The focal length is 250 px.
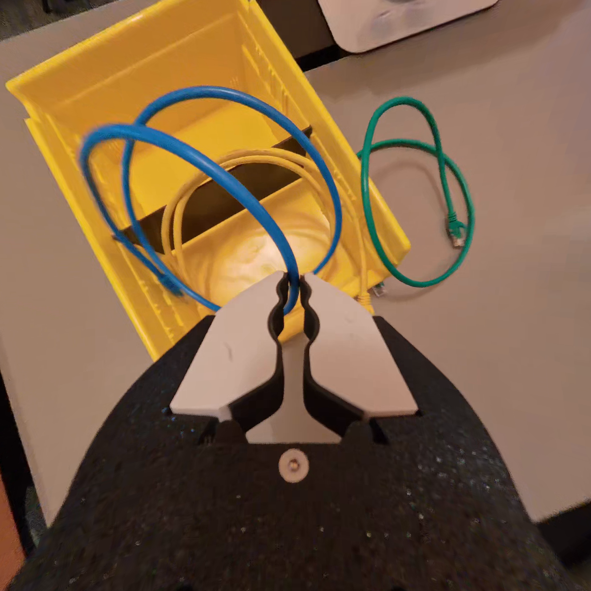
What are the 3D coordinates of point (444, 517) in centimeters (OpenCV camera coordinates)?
(2.5, 3.8, 4.3)

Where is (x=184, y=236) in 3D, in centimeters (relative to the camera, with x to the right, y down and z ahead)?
(-12.4, -6.6, 27.6)

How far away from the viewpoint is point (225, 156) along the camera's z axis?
20.2 centimetres

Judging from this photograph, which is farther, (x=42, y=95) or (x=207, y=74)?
(x=207, y=74)

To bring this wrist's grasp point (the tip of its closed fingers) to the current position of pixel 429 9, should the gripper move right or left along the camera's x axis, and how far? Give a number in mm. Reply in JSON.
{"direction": "right", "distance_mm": 170}

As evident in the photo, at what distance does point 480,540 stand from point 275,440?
0.27 meters

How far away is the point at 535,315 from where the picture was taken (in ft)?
0.94

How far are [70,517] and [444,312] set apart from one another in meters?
0.32

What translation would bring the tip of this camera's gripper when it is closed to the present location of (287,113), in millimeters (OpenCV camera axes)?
(-8, -170, 103)

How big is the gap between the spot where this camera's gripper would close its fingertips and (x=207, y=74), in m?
0.28

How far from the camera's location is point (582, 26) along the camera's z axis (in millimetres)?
313

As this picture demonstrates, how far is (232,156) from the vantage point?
20.3 cm

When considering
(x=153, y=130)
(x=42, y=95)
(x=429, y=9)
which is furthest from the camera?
(x=429, y=9)

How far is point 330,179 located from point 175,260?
174mm

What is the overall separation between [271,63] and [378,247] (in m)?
0.19

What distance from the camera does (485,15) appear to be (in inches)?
12.44

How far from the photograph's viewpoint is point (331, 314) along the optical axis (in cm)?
9.7

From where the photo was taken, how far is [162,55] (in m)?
0.23

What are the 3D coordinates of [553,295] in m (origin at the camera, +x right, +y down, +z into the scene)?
(0.300, 0.000, 0.287)

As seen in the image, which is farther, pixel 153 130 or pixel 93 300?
pixel 93 300

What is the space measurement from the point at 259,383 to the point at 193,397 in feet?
0.06

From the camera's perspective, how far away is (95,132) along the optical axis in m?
0.12

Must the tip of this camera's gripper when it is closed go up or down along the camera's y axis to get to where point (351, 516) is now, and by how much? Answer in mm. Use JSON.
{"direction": "down", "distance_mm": 49}

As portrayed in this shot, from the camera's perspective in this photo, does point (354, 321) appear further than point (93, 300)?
No

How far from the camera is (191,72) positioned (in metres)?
0.26

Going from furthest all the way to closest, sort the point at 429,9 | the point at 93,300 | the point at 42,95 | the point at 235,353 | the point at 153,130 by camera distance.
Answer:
the point at 429,9 → the point at 93,300 → the point at 42,95 → the point at 153,130 → the point at 235,353

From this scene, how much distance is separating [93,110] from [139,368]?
0.27 meters
